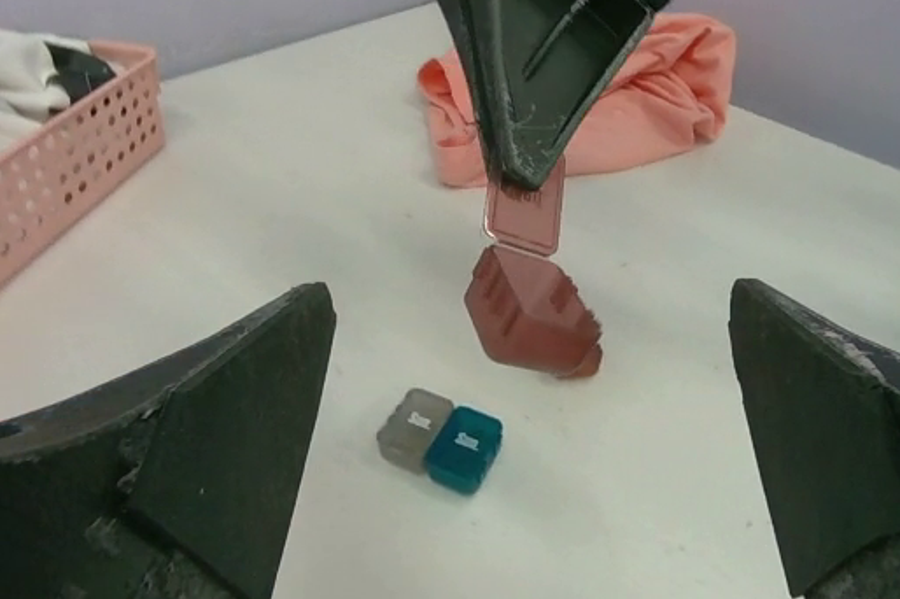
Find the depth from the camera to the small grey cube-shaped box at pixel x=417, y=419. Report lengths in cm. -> 35.6 centimeters
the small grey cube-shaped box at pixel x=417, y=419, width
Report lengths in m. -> 0.026 meters
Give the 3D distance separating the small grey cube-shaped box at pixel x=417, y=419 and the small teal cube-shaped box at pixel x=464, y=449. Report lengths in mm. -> 31 millimeters
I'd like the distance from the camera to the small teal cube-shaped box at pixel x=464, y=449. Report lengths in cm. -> 34.3 centimeters
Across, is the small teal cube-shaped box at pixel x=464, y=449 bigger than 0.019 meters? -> yep
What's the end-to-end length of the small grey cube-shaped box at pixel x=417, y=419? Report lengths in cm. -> 3.9 centimeters
